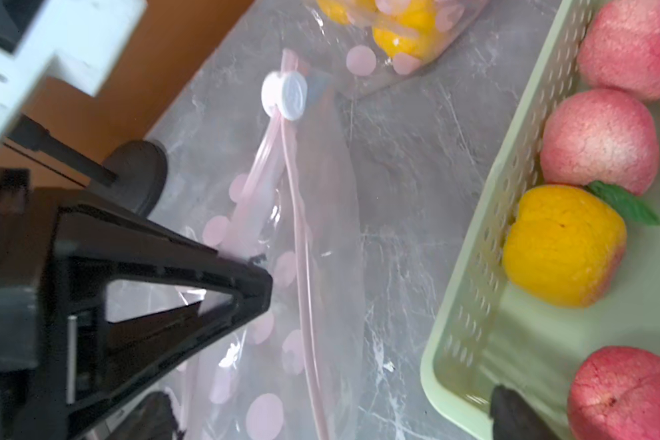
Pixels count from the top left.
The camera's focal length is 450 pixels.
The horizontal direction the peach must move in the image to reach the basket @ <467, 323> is left.
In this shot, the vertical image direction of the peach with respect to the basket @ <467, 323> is down.
